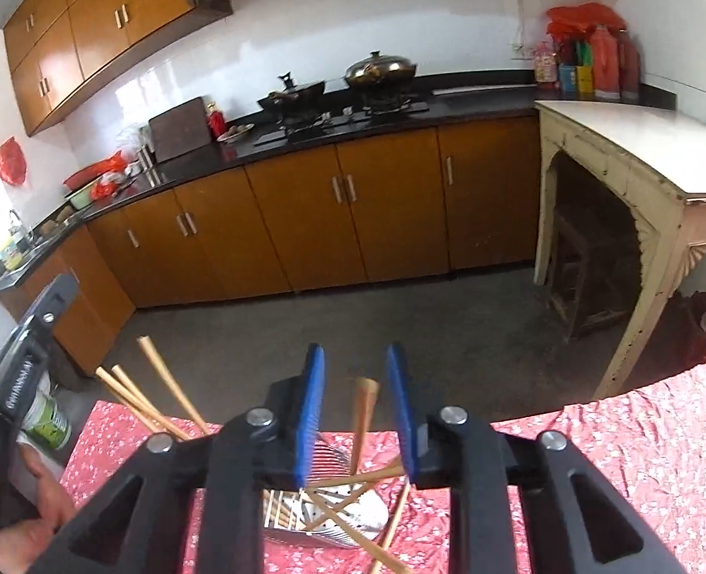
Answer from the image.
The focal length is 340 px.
Out of the point at (454, 420) and the point at (307, 162), which is closer in?

the point at (454, 420)

What distance separates the point at (541, 421) from the camera?

around 337mm

Which has the larger depth value, the point at (485, 361) or the point at (280, 405)?

the point at (485, 361)

How far into the scene is the point at (246, 163), counting from the camera?

around 1179mm

